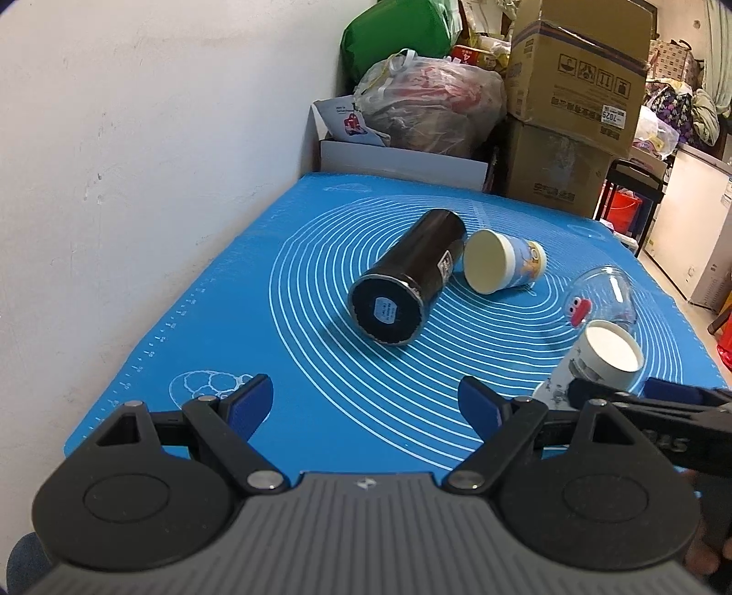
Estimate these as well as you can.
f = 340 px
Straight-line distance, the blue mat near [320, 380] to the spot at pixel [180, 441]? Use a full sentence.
The estimated distance from the spot at pixel [180, 441] to the blue mat near [320, 380] is 167 mm.

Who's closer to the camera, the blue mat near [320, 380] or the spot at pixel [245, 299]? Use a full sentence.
Weighing the blue mat near [320, 380] against the spot at pixel [245, 299] for camera distance, the nearer is the blue mat near [320, 380].

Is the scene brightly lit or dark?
Brightly lit

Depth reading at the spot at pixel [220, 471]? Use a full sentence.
Relative to the camera, the spot at pixel [220, 471] sits at a depth of 65 mm.

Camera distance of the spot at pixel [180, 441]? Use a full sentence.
The spot at pixel [180, 441] has a depth from the camera of 85 mm.

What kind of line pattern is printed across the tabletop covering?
Thin white concentric curves

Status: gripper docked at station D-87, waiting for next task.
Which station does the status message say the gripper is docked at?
D-87

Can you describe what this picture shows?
A black gripper faces a blue-covered table with a dark cylinder, pale cups and a clear container lying on it, with boxes and bags piled up at the back.

